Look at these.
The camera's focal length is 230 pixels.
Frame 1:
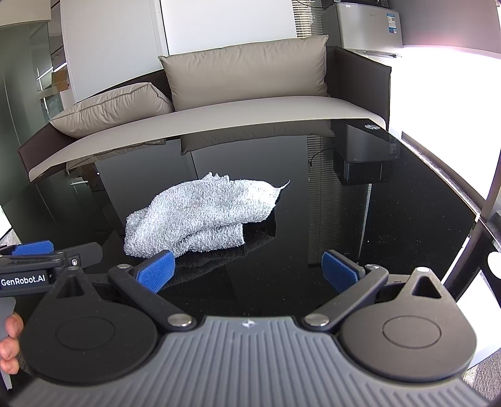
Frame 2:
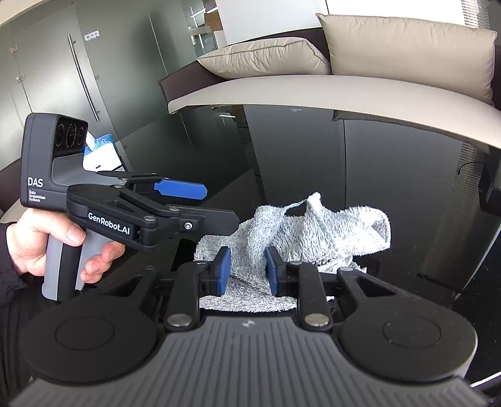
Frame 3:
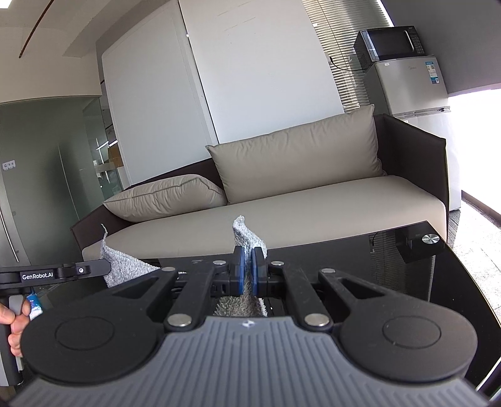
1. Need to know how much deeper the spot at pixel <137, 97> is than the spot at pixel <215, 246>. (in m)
About 1.05 m further away.
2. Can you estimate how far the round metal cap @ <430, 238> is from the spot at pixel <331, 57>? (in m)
It comes to 1.84 m.
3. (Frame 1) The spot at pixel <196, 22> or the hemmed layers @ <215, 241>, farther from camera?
That would be the spot at pixel <196, 22>.
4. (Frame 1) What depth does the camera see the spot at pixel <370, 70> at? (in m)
The spot at pixel <370, 70> sits about 0.82 m away.
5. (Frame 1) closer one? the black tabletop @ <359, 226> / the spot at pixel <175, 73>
It's the black tabletop @ <359, 226>.
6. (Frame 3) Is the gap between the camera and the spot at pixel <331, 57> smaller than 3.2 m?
Yes
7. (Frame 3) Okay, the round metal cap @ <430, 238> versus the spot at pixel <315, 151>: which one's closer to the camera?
The round metal cap @ <430, 238> is closer.
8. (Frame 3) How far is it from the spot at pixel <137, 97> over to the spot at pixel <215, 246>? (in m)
About 1.82 m.
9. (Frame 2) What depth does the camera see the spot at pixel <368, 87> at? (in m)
I'd say 0.84 m.
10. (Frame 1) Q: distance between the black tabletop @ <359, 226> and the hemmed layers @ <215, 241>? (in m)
Just about 0.16 m.
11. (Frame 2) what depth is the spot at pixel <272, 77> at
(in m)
Roughly 1.40 m from the viewpoint.
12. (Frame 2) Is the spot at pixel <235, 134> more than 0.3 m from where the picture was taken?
Yes
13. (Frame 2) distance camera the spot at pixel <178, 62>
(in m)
3.03 m from the camera.
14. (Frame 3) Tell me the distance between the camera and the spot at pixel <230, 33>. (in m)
Its depth is about 1.51 m.
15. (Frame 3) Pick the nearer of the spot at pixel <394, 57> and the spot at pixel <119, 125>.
It's the spot at pixel <394, 57>.
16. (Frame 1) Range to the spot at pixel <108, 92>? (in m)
About 1.28 m.
